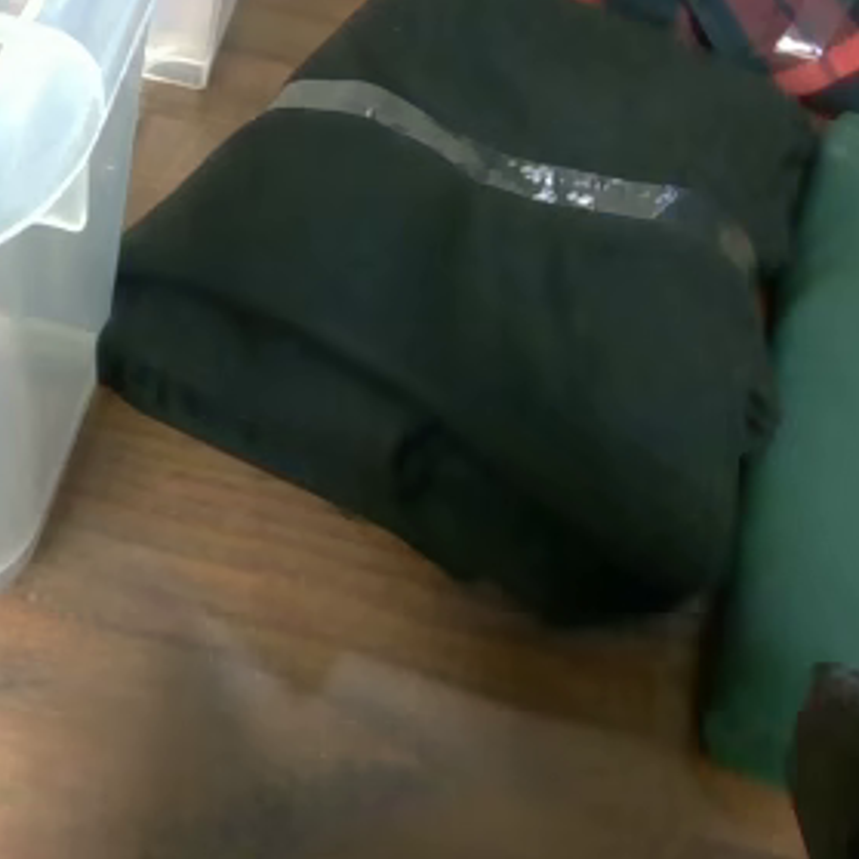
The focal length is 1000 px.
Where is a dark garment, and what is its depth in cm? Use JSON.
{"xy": [466, 349], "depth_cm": 19.9}
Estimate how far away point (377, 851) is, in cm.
18.4
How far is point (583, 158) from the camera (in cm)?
23.6
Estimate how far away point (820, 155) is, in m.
0.250
